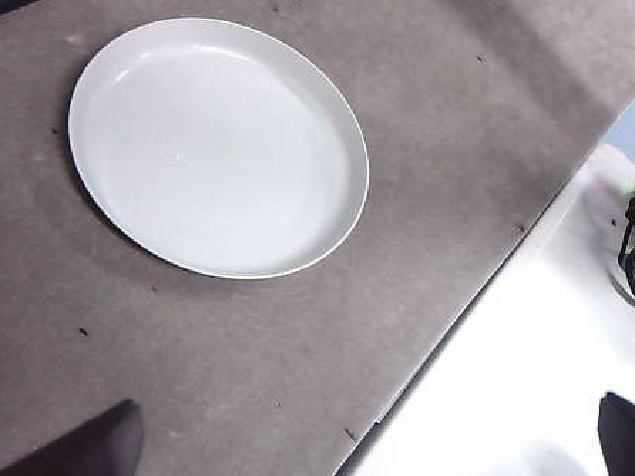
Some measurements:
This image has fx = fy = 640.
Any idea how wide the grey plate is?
187 mm.
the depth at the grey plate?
417 mm.
